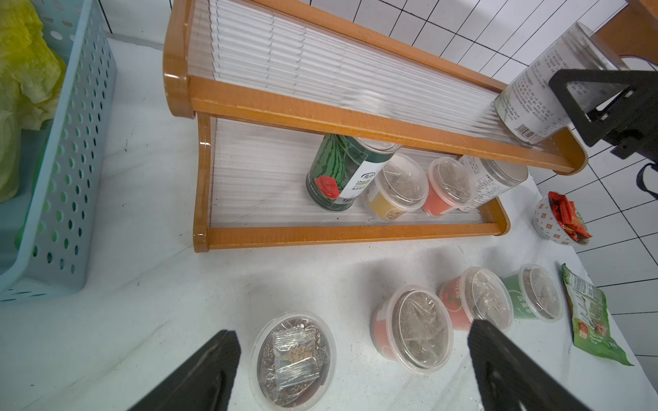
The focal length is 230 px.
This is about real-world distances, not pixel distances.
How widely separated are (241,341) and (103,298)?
12.1 centimetres

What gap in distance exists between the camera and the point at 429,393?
0.276 metres

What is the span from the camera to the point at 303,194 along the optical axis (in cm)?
31.9

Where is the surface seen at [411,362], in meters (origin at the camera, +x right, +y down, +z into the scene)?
(0.070, 0.140, 0.220)

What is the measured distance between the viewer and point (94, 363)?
0.590 ft

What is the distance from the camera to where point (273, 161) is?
1.054 ft

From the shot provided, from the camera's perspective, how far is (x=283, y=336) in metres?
0.187

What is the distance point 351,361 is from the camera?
0.255 meters

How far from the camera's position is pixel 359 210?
1.119 feet

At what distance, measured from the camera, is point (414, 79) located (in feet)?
0.849

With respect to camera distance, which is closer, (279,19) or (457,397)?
(279,19)

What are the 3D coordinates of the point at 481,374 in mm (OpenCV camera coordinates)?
(55, 60, 88)

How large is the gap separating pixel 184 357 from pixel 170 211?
134mm

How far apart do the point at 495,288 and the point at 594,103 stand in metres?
0.220

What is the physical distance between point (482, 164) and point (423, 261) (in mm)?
161

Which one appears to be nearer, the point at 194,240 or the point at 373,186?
the point at 194,240
